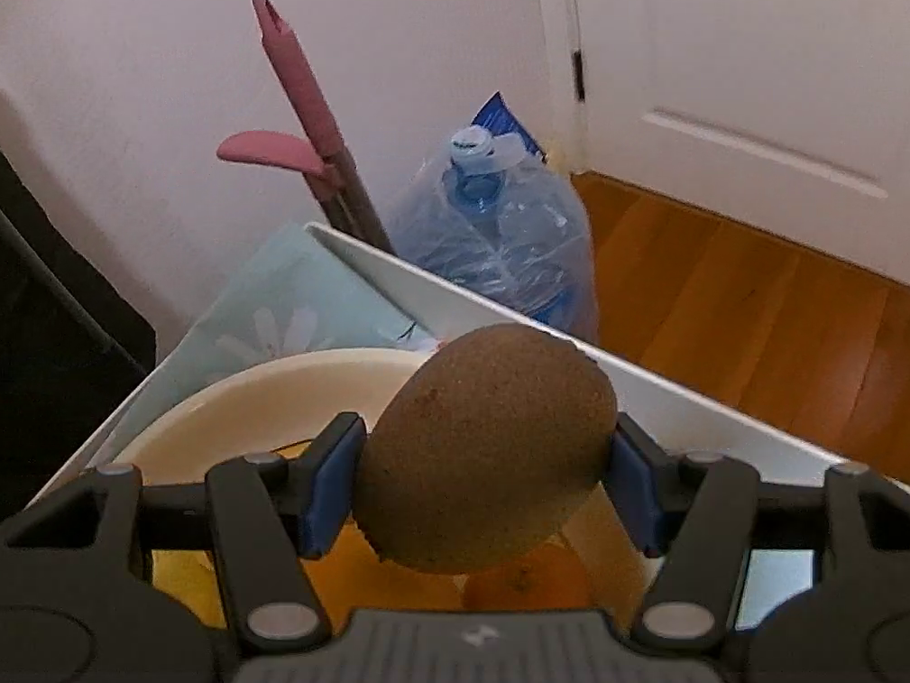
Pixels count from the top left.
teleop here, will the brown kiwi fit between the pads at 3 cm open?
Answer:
no
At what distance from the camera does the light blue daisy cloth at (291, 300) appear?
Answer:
25 cm
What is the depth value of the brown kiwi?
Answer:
12 cm
